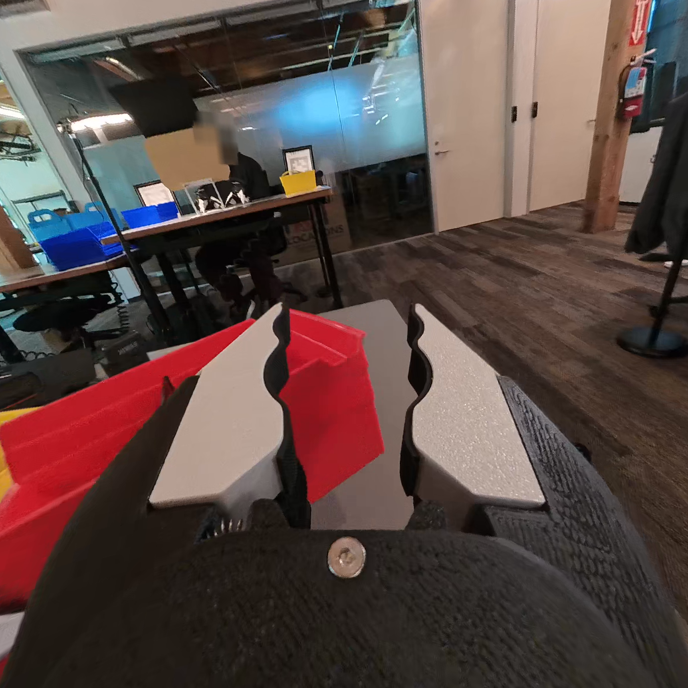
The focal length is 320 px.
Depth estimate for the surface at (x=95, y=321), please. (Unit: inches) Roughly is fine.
131 inches.
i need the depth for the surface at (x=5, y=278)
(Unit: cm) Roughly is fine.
196 centimeters.
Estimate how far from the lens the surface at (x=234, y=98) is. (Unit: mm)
3252 millimeters.
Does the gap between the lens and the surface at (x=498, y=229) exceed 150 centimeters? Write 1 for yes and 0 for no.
1
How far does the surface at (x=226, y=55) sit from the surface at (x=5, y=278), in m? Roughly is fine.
2.84 meters.
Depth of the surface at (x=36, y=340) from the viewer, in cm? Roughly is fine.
311 centimeters.
